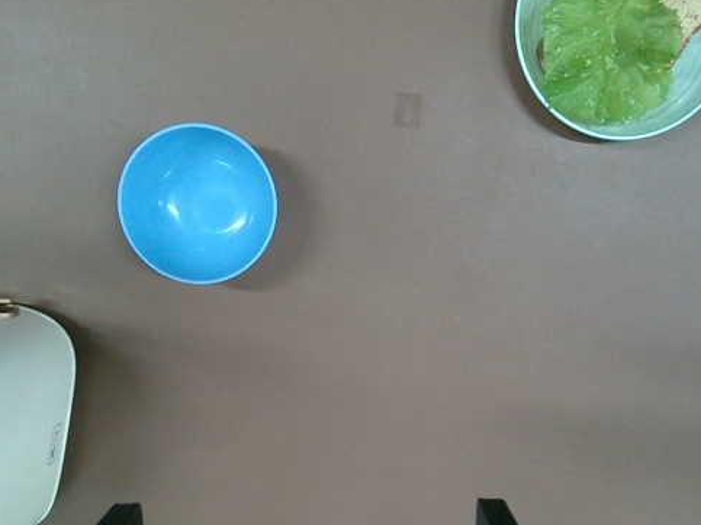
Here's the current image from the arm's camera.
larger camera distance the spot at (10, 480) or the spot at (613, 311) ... The spot at (613, 311).
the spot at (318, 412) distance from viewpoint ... 55.7cm.
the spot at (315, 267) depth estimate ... 54.1cm.
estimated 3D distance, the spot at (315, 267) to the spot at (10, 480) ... 31.7cm.
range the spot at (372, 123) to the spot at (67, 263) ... 31.9cm.
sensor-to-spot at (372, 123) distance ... 52.5cm.
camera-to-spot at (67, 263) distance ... 53.9cm.
